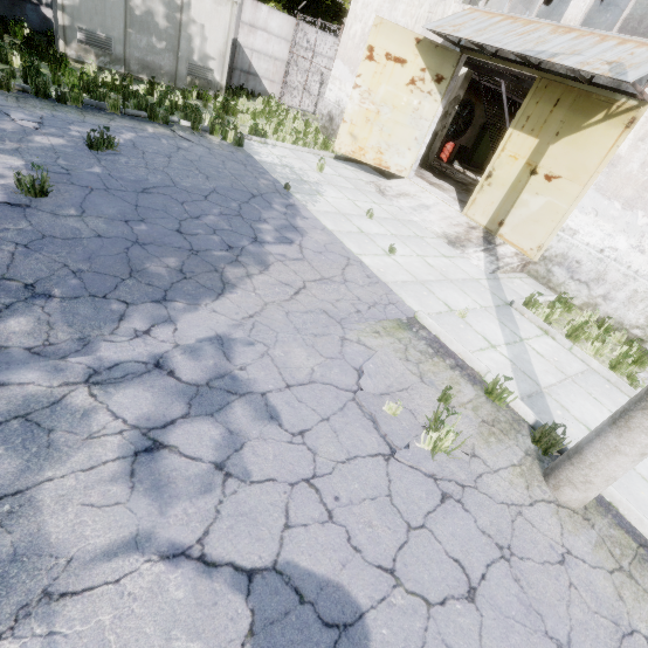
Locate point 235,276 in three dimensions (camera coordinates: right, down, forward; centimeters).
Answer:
(-129, -69, 552)

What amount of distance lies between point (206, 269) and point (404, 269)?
414 cm

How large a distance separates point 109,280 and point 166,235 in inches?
59.0

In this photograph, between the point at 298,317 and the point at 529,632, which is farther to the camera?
the point at 298,317

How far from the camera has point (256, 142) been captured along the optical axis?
481 inches

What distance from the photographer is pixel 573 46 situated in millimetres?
8265

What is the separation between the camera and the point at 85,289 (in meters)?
4.31

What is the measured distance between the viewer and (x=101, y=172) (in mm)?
6796

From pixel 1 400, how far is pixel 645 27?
32721 millimetres

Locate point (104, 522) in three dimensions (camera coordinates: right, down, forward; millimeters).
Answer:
(-1495, 1355, 2582)

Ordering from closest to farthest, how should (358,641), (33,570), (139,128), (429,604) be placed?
(33,570)
(358,641)
(429,604)
(139,128)

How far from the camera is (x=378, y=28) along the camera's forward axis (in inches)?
437

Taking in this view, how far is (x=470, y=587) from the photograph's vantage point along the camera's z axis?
118 inches

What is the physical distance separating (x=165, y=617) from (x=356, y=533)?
1.45 m

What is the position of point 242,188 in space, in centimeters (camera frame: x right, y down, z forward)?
(-182, -303, 845)

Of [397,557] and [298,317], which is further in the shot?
[298,317]

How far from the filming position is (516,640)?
2.80 m

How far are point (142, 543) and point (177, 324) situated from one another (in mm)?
2359

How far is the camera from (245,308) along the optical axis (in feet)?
16.4

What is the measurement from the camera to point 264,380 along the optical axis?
408cm

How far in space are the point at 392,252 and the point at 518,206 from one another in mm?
4786

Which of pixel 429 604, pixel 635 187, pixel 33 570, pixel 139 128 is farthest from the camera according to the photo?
pixel 139 128

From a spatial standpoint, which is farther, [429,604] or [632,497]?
[632,497]
